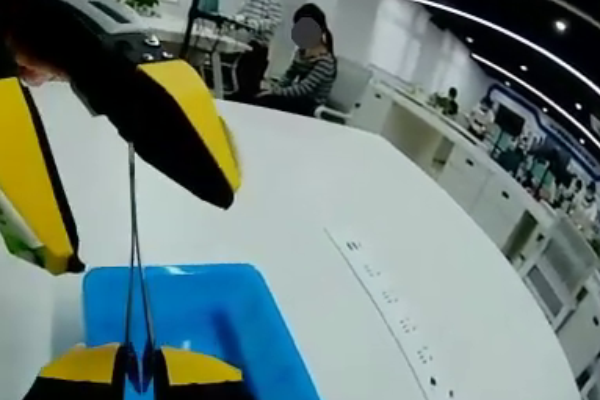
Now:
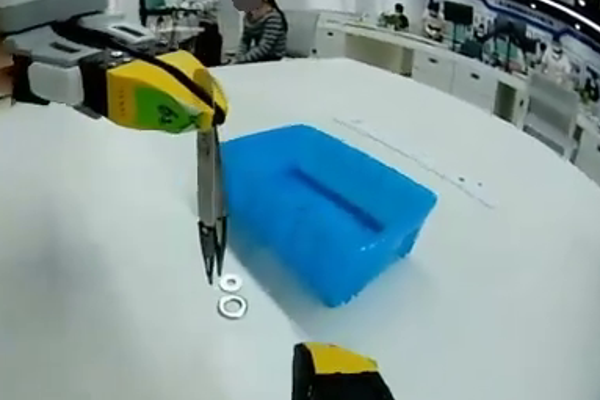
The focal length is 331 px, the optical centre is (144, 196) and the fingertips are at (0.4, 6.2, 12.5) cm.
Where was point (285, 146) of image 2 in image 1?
[216, 286]
